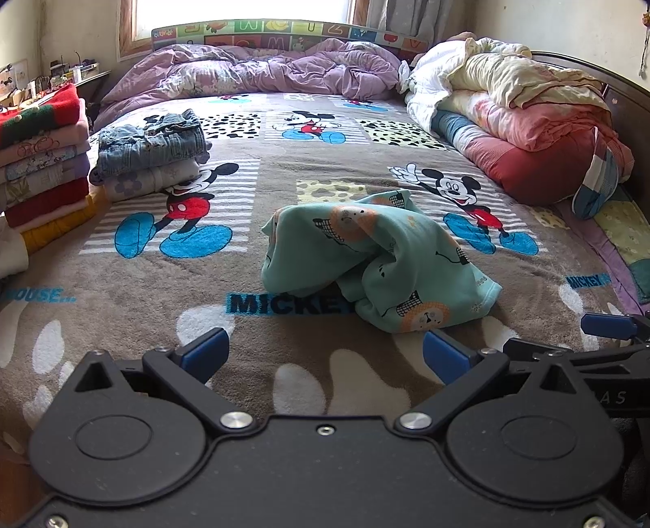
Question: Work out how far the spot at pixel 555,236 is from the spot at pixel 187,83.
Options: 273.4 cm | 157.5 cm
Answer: 157.5 cm

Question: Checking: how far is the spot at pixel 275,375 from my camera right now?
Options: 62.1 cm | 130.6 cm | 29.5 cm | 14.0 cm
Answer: 29.5 cm

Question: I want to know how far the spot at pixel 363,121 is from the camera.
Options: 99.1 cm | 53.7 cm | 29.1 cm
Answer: 99.1 cm

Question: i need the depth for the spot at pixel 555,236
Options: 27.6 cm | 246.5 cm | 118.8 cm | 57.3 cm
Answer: 57.3 cm

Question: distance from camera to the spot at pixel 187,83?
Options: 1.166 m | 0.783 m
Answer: 1.166 m

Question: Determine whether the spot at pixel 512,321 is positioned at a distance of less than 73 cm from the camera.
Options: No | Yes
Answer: Yes

